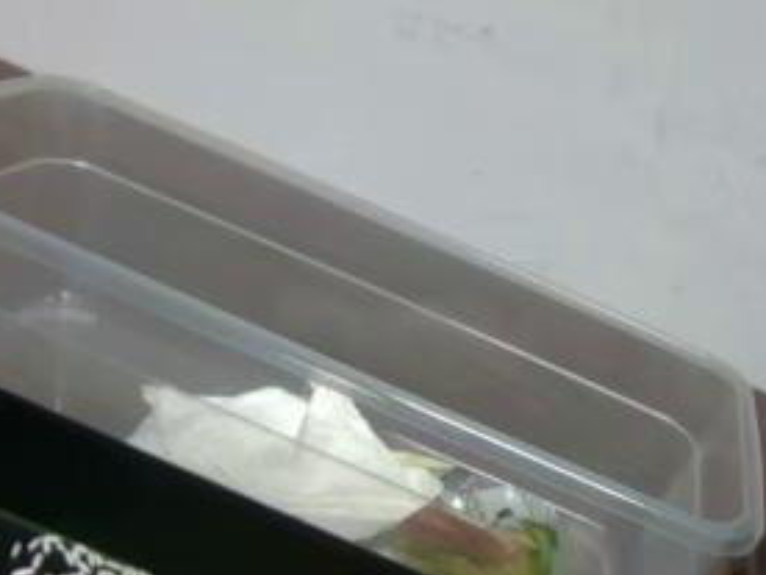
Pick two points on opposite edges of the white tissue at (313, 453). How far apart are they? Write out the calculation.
Physical size ≈ 9.7 cm
Edges: (160, 386), (425, 502)
Size in pixels = sqrt((425 - 160)^2 + (502 - 386)^2) = 289 px
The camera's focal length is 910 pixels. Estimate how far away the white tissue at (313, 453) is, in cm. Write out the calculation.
Depth = focal length * physical size / size in pixels = 910 * 9.7 / 289 = 30.5 cm
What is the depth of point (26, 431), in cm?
29.5
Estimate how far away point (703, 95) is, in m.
0.55
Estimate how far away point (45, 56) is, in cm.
61.3
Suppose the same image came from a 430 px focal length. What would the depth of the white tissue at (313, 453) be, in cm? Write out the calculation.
Depth = focal length * physical size / size in pixels = 430 * 9.7 / 289 = 14.4 cm
